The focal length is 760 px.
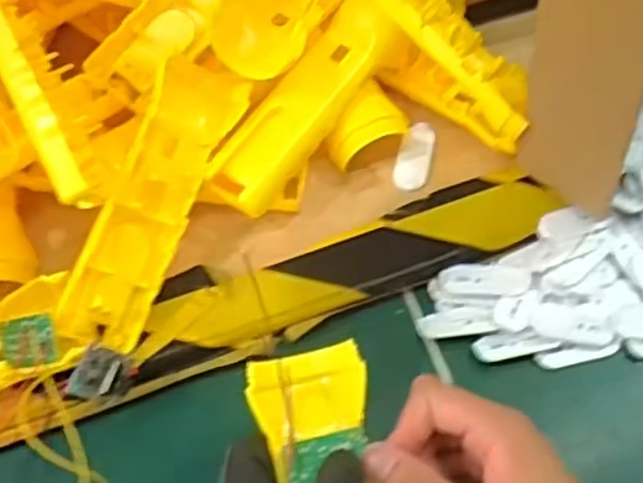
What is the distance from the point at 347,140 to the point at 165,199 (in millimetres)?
112

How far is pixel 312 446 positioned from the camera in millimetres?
335

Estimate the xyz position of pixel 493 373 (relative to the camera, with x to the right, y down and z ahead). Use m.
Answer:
(0.095, 0.073, 0.414)

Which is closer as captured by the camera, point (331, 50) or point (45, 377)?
point (45, 377)

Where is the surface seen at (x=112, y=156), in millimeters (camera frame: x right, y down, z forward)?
(-111, -46, 422)

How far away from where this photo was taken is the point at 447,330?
42.1cm

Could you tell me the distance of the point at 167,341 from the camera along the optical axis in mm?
412

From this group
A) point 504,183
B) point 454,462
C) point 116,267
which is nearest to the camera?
point 454,462

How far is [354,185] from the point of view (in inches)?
18.07

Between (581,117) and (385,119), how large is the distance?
123mm

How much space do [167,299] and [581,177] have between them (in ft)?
0.777

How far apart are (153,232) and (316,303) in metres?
0.096

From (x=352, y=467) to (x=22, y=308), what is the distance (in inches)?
7.74

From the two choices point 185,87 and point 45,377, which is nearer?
point 45,377

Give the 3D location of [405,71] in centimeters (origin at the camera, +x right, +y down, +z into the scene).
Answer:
(5.4, -10.9, 48.0)

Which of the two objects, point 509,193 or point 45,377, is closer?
point 45,377

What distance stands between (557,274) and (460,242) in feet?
0.192

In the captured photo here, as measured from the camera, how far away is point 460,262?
0.436 m

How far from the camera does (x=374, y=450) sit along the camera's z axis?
333 millimetres

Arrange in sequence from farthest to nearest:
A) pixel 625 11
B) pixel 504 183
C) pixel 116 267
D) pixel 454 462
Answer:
pixel 504 183 → pixel 116 267 → pixel 454 462 → pixel 625 11

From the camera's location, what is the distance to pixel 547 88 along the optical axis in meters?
0.386

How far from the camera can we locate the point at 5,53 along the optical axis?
0.386 metres

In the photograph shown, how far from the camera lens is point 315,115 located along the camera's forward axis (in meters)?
0.442
